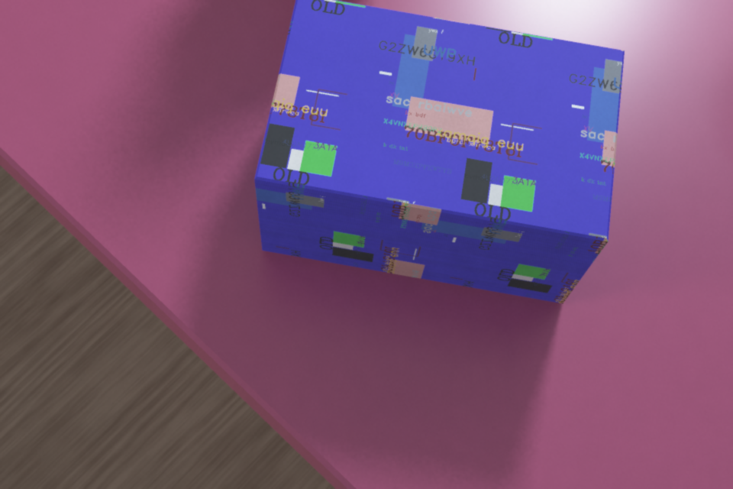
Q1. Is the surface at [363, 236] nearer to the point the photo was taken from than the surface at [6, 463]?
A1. Yes

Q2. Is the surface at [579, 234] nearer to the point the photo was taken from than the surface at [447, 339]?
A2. Yes

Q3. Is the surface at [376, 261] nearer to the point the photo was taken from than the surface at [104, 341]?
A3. Yes

